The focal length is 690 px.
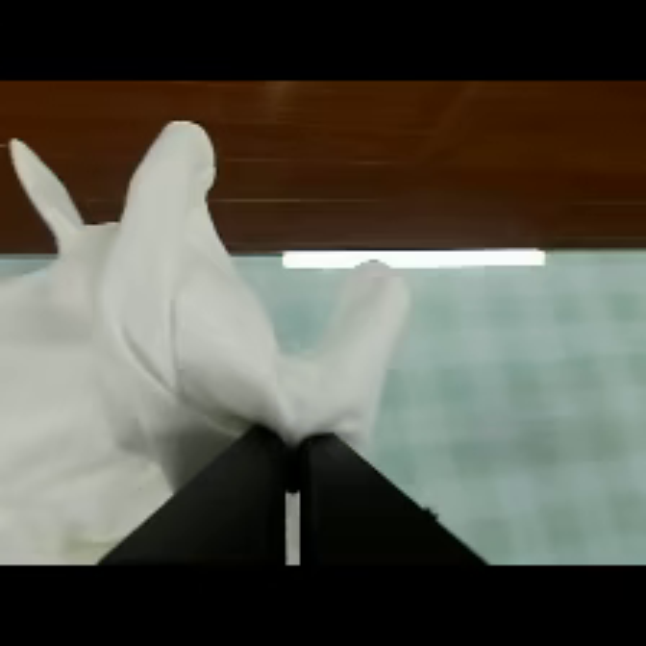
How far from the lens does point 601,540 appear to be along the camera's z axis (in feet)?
2.07

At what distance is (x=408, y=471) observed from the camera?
0.61m

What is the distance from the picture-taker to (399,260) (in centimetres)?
69.6

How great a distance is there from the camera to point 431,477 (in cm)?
61.0

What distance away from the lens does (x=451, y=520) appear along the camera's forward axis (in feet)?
1.95

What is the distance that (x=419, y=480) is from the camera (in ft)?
1.99
